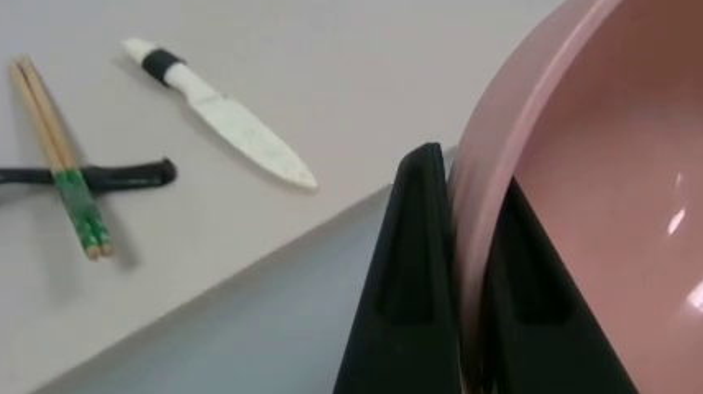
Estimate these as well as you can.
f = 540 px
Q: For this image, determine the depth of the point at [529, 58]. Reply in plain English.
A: The depth is 0.092 meters.
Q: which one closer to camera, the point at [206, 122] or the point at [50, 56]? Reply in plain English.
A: That would be the point at [206, 122].
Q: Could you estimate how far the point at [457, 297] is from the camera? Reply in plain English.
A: 0.084 meters or so.
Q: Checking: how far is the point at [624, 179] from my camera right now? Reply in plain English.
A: It's about 0.139 meters away.
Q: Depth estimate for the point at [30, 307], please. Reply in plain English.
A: Its depth is about 0.301 meters.
